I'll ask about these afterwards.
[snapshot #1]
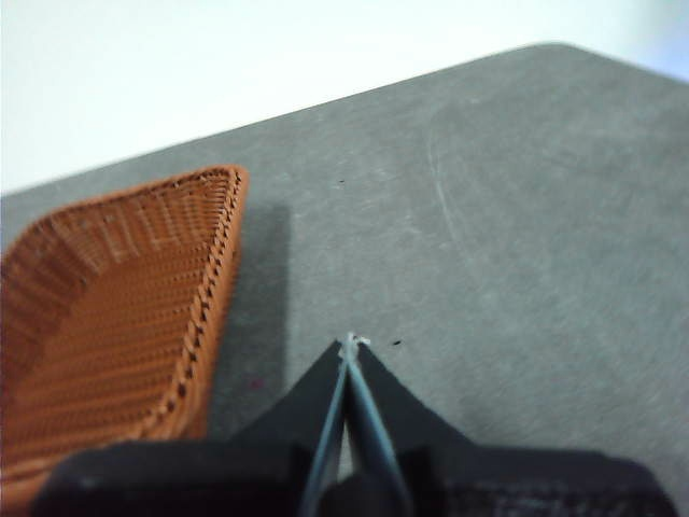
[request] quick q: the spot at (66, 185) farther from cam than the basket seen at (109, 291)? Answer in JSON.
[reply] {"value": true}
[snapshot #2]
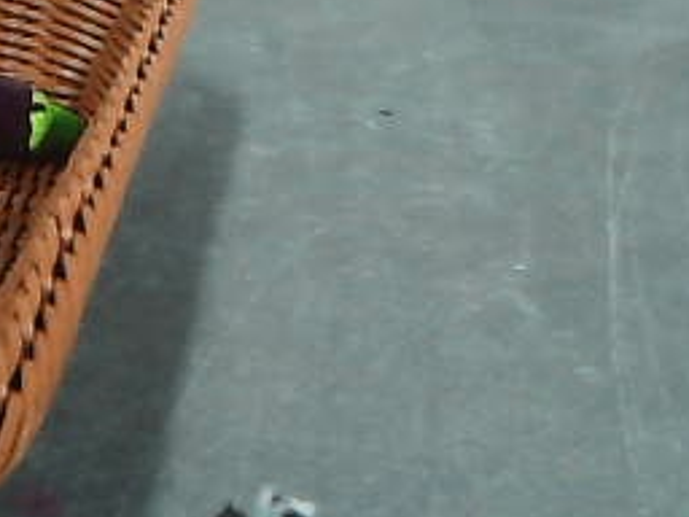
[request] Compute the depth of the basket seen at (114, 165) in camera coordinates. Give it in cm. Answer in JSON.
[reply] {"value_cm": 28.9}
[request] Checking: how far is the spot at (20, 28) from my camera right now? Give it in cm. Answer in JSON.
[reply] {"value_cm": 41.3}
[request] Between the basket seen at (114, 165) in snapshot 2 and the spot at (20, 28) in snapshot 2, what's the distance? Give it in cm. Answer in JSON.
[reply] {"value_cm": 14.7}
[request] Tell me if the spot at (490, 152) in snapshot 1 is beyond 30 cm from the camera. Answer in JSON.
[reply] {"value": true}
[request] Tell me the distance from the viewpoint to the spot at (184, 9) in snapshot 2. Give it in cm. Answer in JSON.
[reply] {"value_cm": 38.2}
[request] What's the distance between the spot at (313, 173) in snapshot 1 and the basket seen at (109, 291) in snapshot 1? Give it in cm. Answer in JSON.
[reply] {"value_cm": 23.3}
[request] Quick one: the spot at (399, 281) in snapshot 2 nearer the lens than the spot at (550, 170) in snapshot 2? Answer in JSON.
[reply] {"value": true}
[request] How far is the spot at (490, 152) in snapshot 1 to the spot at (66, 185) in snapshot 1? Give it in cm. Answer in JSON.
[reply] {"value_cm": 56.8}
